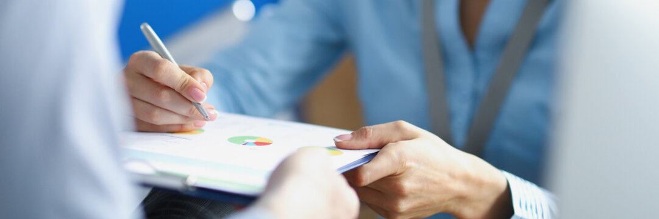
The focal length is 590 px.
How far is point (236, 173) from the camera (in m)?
0.519
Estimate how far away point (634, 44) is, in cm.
43.4
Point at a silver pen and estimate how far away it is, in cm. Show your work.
Pixel: (167, 56)
Edges: (142, 23), (209, 120)
Size in the image = sqrt((209 - 142)**2 + (120 - 23)**2) = 118 px
True size ~ 13.0 cm
Depth = focal length * true size / size in the image = 590 * 13.0 / 118 = 65.0 cm
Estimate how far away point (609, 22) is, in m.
0.427
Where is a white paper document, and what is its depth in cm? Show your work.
Pixel: (235, 150)
Edges: (124, 154), (377, 150)
Size in the image = sqrt((377 - 124)**2 + (154 - 150)**2) = 253 px
True size ~ 24.8 cm
Depth = focal length * true size / size in the image = 590 * 24.8 / 253 = 57.8 cm
